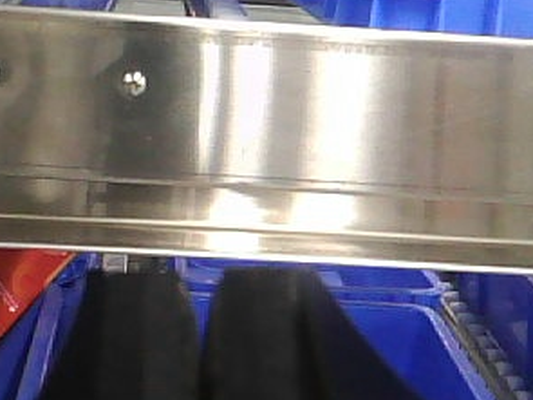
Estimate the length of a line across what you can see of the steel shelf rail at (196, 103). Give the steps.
Actual size ≈ 9.2 cm
Opposite edges: (187, 252), (202, 21)
Size in the image = sqrt((202 - 187)^2 + (252 - 21)^2) = 231 px
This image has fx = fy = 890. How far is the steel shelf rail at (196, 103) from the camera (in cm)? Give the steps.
Distance = focal length * actual size / size in the image = 890 * 9.2 / 231 = 35.4 cm
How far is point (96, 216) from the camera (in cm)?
34.8
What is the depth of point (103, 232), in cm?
34.7
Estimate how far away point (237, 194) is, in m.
0.345
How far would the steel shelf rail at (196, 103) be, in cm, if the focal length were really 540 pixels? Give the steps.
Distance = focal length * actual size / size in the image = 540 * 9.2 / 231 = 21.5 cm
